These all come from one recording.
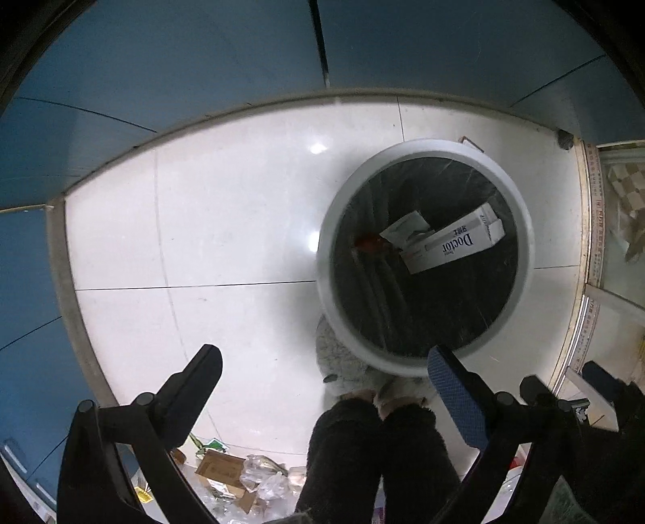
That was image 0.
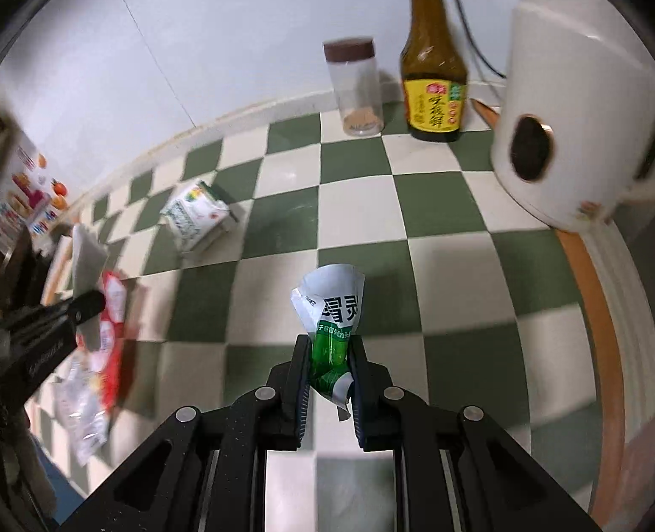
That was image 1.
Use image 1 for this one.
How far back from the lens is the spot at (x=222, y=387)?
0.166 m
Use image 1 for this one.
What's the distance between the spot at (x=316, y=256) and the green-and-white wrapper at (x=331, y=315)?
0.099 m
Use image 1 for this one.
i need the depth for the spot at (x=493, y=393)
0.130 m
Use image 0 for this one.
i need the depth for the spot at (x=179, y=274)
0.516 m
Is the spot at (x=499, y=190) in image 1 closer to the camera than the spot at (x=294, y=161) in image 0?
yes
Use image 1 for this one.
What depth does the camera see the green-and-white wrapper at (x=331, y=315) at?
0.114 m
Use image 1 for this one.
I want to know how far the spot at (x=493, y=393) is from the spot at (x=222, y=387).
0.189 m
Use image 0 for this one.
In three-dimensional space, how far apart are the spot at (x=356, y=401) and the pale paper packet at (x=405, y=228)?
0.338 m
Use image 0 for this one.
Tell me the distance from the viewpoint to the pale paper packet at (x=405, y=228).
0.387 m
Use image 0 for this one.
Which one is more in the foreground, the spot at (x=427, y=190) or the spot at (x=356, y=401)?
the spot at (x=427, y=190)
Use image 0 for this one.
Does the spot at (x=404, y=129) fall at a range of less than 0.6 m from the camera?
yes
